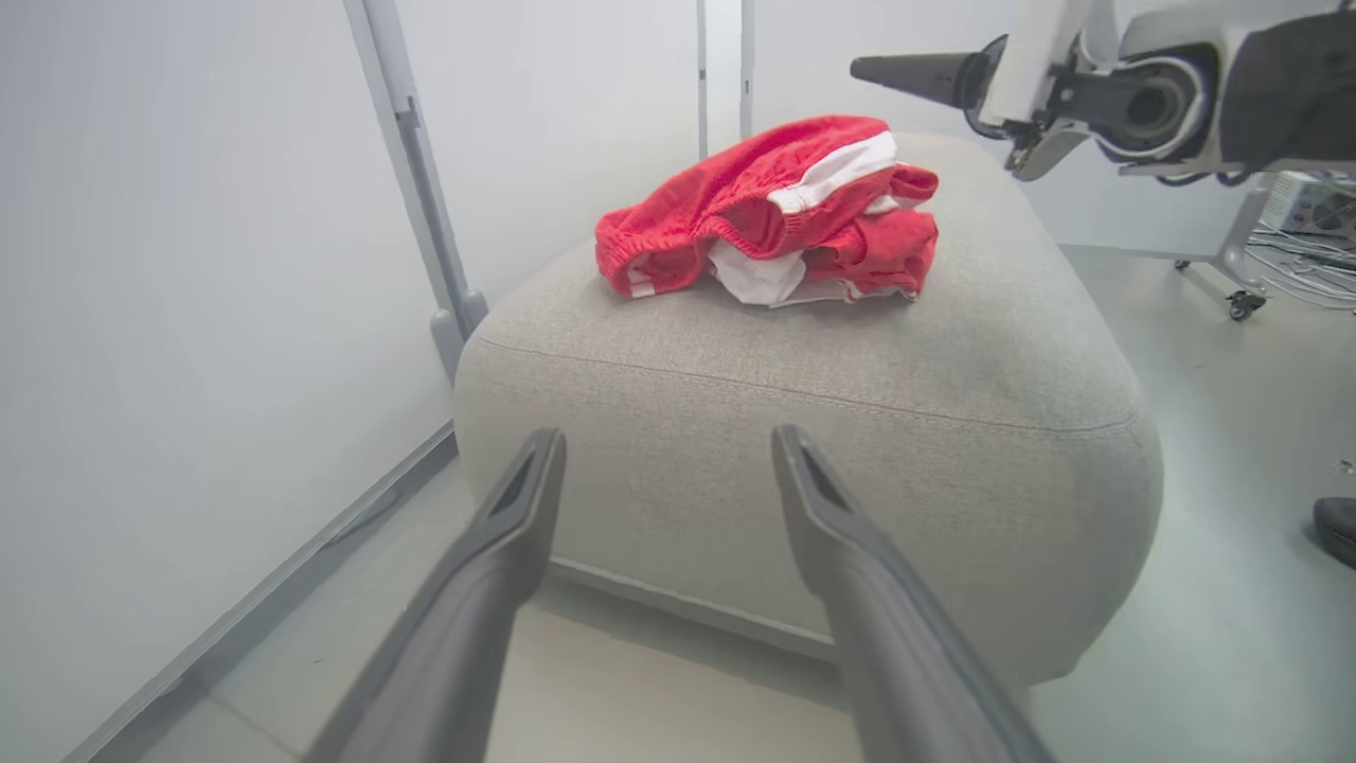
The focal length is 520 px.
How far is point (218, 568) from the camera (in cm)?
51.4
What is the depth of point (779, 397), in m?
0.353
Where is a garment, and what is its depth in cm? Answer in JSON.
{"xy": [802, 199], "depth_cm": 33.9}
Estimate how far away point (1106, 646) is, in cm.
52.3
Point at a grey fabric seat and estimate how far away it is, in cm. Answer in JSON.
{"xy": [962, 398], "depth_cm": 32.7}
